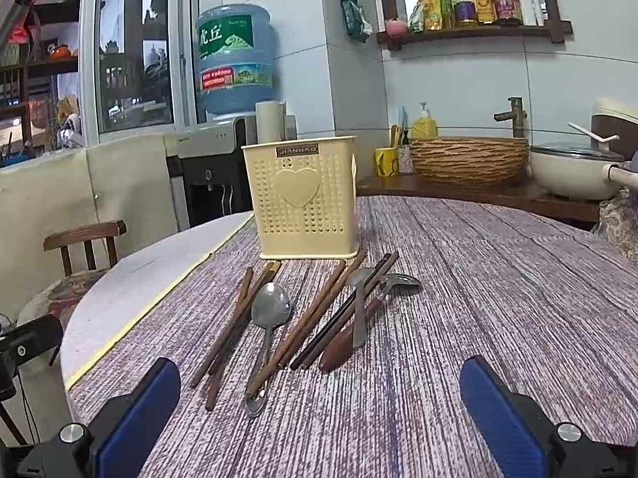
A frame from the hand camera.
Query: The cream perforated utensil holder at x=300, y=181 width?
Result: about 13.1 cm
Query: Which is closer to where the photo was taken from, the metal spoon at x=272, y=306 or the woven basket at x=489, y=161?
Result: the metal spoon
